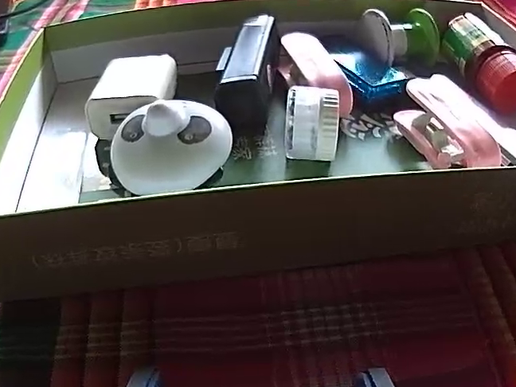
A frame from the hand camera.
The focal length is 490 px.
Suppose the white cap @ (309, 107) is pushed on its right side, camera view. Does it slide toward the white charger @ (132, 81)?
Yes.
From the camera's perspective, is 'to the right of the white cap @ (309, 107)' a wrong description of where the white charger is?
Yes.
